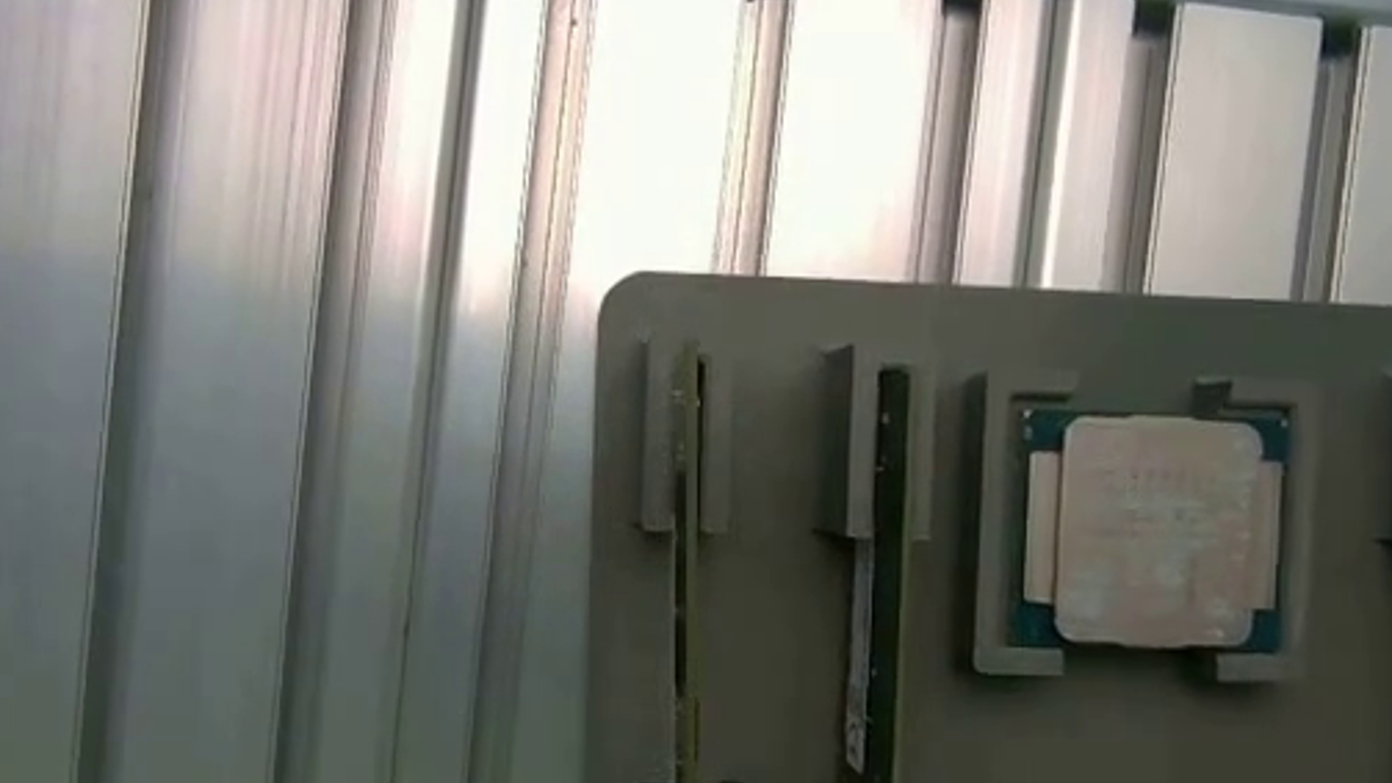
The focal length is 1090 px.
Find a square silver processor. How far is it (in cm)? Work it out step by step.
Position in the image: (1160, 543)
Opposite edges: (1162, 419), (1162, 648)
Size in the image = 648 − 419 = 229 px
Real size ≈ 4.3 cm
Distance from the camera = focal length × real size ÷ size in the image = 1090 × 4.3 ÷ 229 = 20.5 cm
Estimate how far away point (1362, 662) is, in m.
0.219
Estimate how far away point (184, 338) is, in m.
0.220
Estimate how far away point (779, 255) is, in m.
0.223
